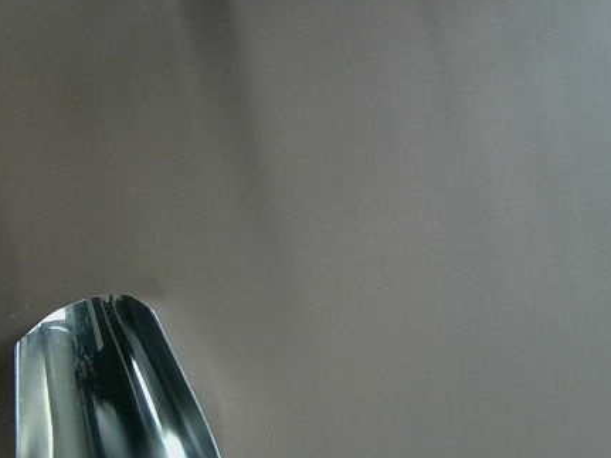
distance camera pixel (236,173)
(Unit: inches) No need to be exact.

14

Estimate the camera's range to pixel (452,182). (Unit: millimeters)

354

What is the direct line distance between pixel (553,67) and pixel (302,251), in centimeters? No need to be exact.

17

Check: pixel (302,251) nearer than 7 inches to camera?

No

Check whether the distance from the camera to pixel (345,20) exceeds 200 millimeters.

Yes

